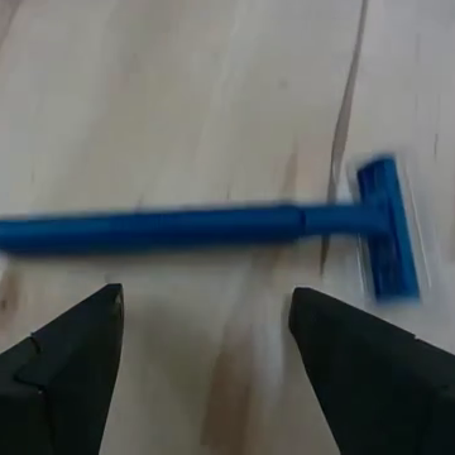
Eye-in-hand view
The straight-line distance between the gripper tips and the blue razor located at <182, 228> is 2.2 centimetres.
